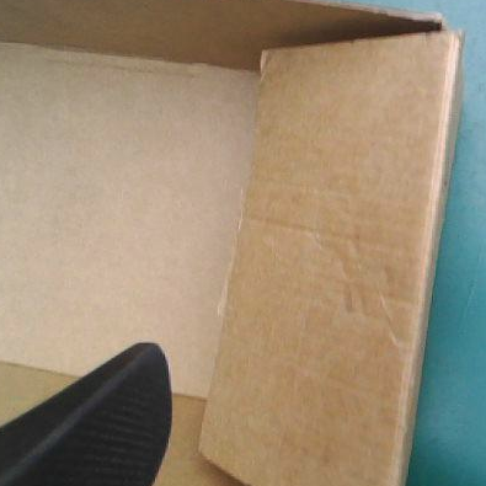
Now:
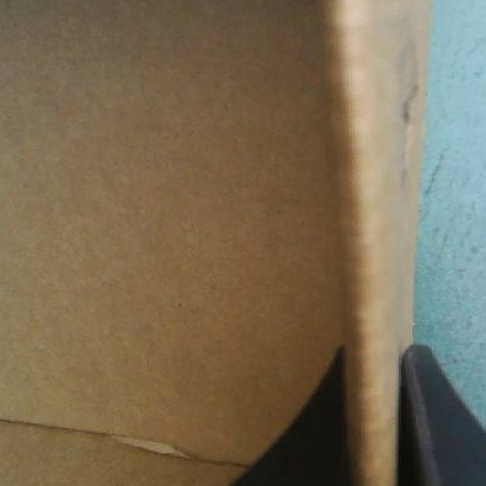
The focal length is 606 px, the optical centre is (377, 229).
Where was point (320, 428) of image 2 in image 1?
on the gripper
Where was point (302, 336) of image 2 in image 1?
out of view
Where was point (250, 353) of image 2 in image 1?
out of view
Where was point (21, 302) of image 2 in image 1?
out of view
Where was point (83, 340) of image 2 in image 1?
out of view
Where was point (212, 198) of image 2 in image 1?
out of view
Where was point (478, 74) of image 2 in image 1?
out of view
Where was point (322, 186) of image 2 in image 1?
out of view
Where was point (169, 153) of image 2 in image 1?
out of view
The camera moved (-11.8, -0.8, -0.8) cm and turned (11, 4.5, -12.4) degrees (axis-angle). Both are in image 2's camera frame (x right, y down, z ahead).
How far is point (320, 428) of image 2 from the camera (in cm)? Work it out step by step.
Match in image 1: it moves with the camera, so can't triangulate
Depth by eye ≈ 8.7 cm
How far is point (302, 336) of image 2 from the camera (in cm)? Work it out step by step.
Match in image 1: out of view, so can't triangulate
Depth by eye ≈ 17.5 cm
